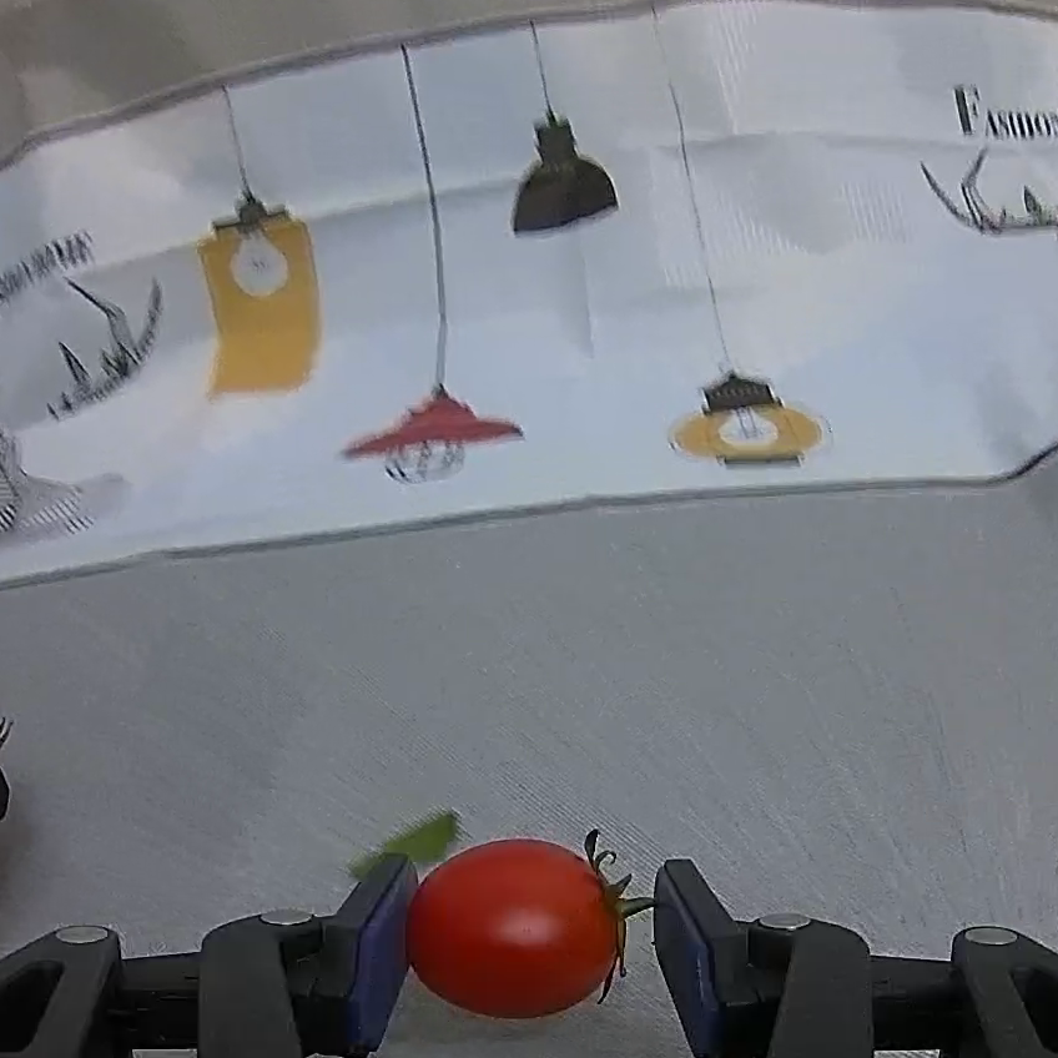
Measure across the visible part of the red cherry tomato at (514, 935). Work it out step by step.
Actual size ≈ 2.6 cm
Edges: (514, 839), (514, 1017)
Size in pixels = 1017 − 839 = 178 px
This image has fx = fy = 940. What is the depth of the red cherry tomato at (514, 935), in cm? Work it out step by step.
Distance = focal length × actual size / size in pixels = 940 × 2.6 / 178 = 13.7 cm
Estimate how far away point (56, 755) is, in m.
0.295
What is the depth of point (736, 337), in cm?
41.6
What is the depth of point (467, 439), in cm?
39.6
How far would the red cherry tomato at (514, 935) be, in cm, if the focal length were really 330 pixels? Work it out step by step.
Distance = focal length × actual size / size in pixels = 330 × 2.6 / 178 = 4.8 cm
